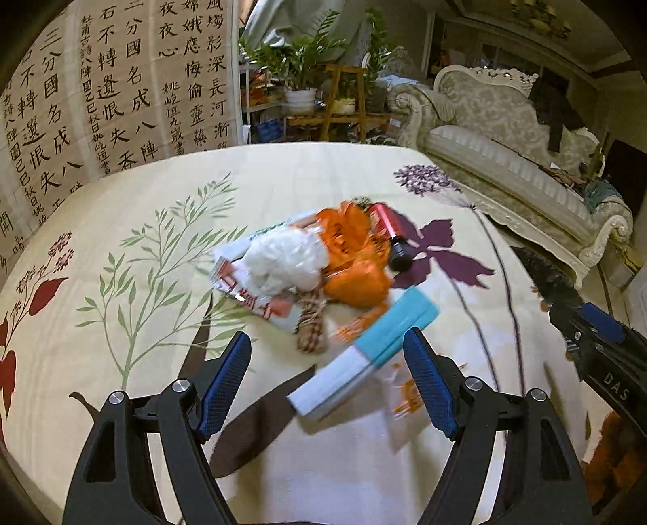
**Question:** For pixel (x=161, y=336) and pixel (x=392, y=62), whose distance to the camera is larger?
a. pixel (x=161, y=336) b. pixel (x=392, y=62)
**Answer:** b. pixel (x=392, y=62)

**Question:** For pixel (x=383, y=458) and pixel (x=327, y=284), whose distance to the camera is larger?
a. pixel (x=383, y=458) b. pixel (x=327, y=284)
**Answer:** b. pixel (x=327, y=284)

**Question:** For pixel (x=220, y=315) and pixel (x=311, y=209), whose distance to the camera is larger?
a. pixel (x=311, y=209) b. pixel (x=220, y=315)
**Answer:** a. pixel (x=311, y=209)

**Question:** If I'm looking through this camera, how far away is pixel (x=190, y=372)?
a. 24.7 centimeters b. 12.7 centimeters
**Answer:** b. 12.7 centimeters

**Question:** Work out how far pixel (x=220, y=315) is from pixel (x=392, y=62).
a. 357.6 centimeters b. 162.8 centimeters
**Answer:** a. 357.6 centimeters

